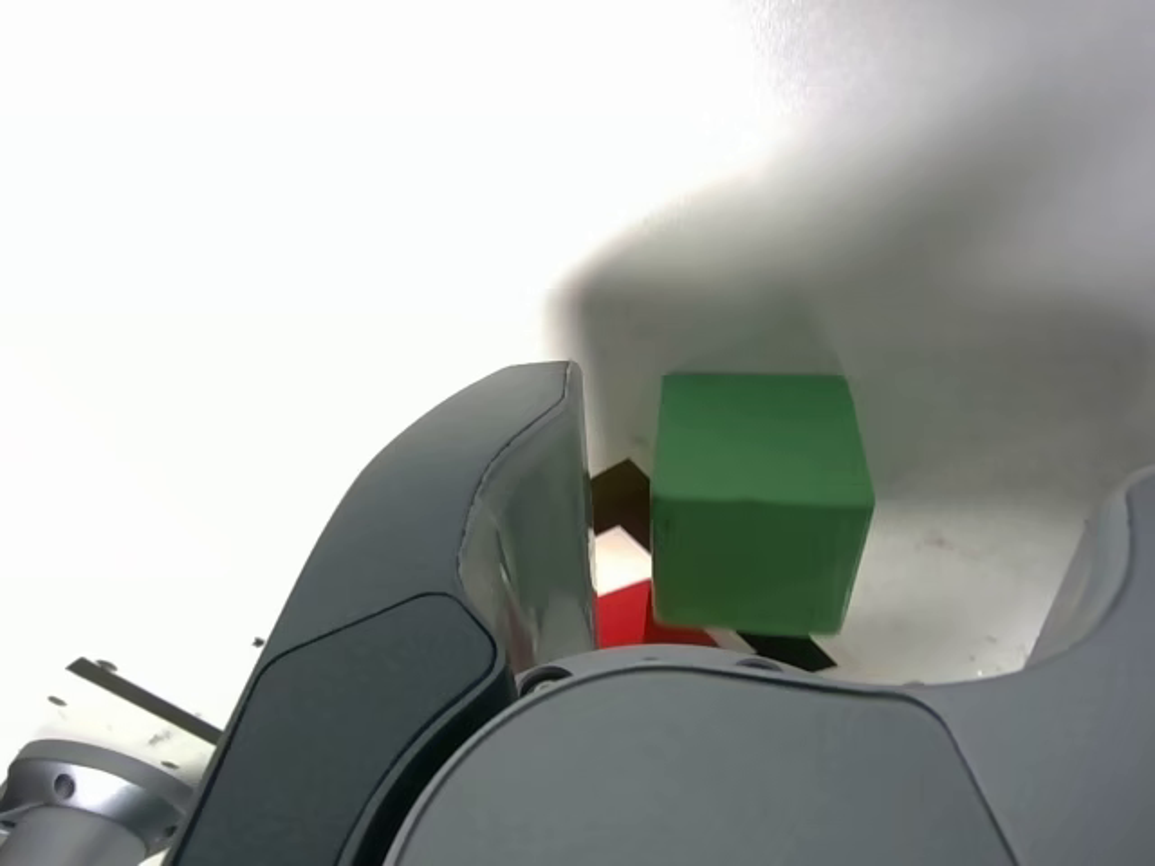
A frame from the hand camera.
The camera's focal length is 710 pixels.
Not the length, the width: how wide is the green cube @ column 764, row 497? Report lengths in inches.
About 1.5 in
